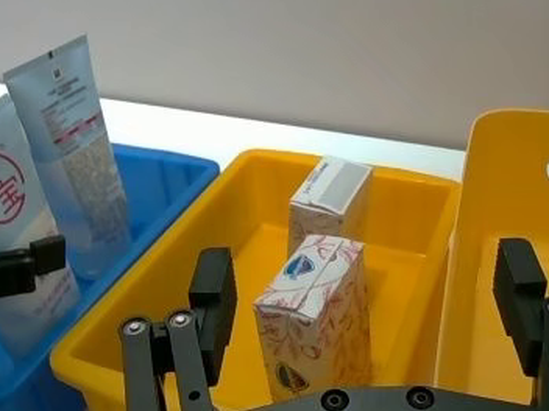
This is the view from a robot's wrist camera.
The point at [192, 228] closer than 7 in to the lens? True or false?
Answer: False.
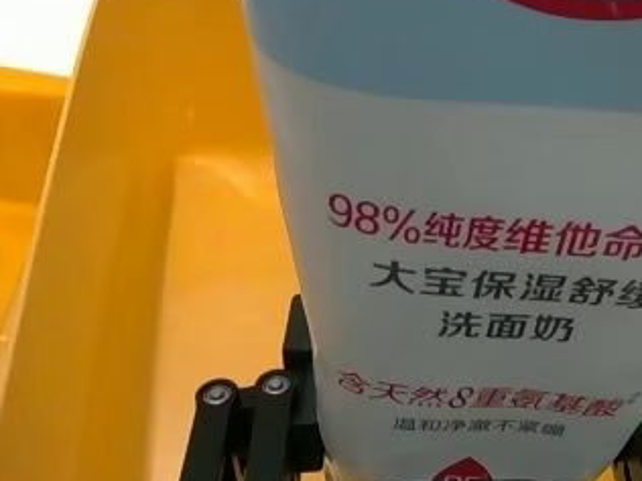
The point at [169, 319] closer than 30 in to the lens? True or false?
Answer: True.
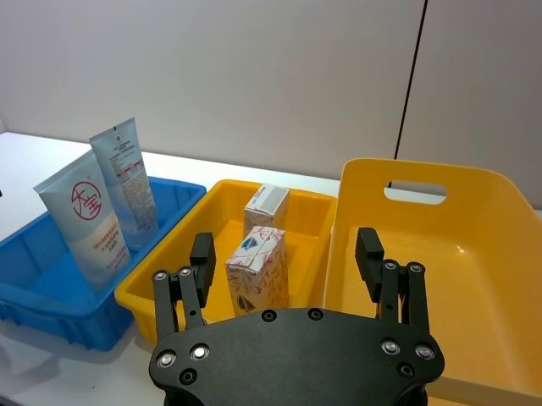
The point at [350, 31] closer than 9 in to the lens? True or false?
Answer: False.
